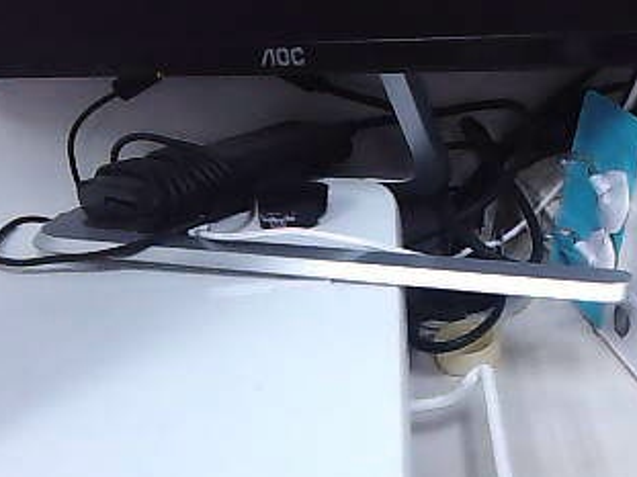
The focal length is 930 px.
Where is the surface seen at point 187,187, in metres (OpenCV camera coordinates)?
(-0.068, -0.026, 0.502)

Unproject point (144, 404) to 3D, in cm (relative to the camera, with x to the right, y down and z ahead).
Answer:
(-6.6, 6.3, 36.2)

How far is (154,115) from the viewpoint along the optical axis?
616 mm

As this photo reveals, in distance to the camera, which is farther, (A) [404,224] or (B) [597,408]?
(A) [404,224]

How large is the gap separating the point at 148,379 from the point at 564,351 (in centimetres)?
19.6

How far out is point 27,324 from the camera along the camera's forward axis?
449 millimetres

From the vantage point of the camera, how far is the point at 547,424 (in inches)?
15.40

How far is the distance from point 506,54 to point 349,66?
0.078m

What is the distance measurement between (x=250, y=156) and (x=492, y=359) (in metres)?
0.186

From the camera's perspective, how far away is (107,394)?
1.234 feet

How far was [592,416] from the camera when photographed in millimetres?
389

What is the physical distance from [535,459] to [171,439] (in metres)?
0.146

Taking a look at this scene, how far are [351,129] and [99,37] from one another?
0.521 ft

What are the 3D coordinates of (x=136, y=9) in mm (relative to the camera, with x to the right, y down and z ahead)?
(-90, -115, 491)

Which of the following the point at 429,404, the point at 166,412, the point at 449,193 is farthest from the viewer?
the point at 449,193

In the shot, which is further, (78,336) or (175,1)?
(175,1)

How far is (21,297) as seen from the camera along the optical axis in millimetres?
478

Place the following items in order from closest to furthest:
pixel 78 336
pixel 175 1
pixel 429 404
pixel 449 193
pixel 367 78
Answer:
pixel 429 404
pixel 78 336
pixel 175 1
pixel 449 193
pixel 367 78

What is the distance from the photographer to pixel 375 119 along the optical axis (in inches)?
23.51

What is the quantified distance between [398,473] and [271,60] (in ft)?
0.782

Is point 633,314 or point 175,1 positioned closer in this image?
point 633,314

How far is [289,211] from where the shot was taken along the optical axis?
1.586 ft

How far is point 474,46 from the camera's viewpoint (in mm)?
409
